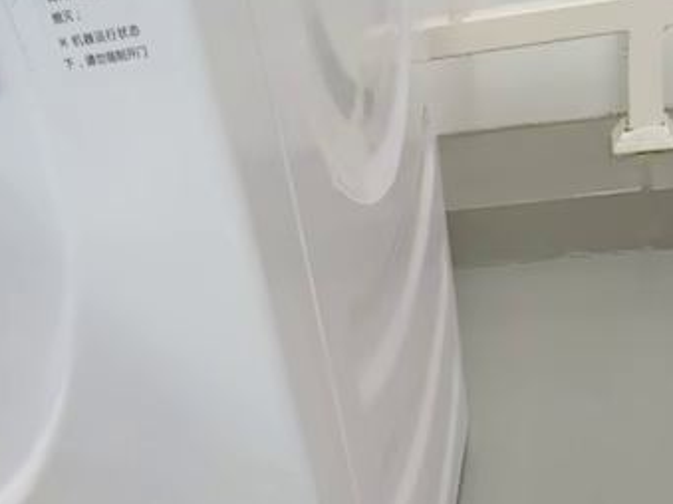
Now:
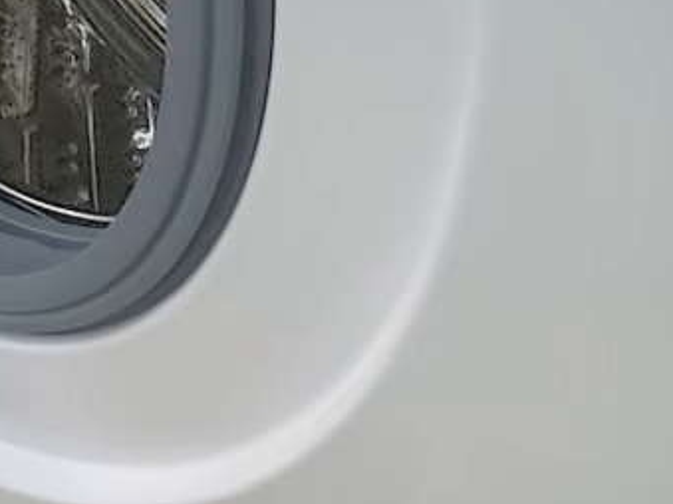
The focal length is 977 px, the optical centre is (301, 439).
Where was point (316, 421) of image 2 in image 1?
[18, 482]
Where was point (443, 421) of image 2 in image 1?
[106, 462]
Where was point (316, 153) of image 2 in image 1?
out of view
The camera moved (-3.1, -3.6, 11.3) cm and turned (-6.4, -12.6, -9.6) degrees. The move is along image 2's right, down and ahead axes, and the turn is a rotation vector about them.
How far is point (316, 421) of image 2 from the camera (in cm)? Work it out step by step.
Same point in image 1: (18, 482)
Lens distortion: small
With the camera's turn undone = (18, 482) rotated by (6.4, 12.6, 9.6) degrees = (245, 345)
Parallax in y = 345 − 421 = -76 px
Pixels from centre = 345 − 439 = -94 px
Depth = (focal length × move down − pixels from centre × move ahead) / parallax = (977 × (-3.6) − (-94) × 11.3) / (-76) = (-3517.2 − (-1062.2)) / (-76) = -2455 / (-76) = 32.3 cm
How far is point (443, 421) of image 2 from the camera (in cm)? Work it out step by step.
Same point in image 1: (106, 462)
Lens distortion: small
With the camera's turn undone = (106, 462) rotated by (6.4, 12.6, 9.6) degrees = (330, 339)
Parallax in x = 330 − 443 = -113 px
Pixels from centre = 330 − 301 = 29 px
Depth = (focal length × move right − pixels from centre × move ahead) / parallax = (977 × (-3.1) − 29 × 11.3) / (-113) = (-3028.7 − 327.7) / (-113) = -3356.4 / (-113) = 29.7 cm
